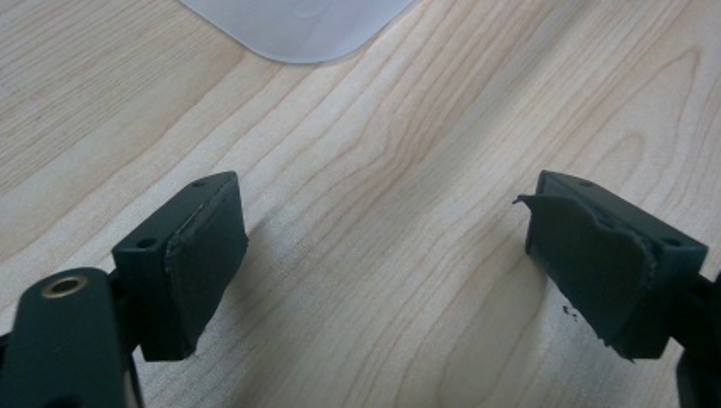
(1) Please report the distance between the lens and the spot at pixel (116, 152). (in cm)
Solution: about 11.6 cm
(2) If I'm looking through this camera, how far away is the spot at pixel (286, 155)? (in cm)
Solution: about 11.5 cm
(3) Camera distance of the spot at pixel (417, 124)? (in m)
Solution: about 0.120 m
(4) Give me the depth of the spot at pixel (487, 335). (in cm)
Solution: about 9.4 cm
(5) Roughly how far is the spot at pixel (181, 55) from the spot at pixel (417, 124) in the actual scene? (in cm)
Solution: about 8.9 cm
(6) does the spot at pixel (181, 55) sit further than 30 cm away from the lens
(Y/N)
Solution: N
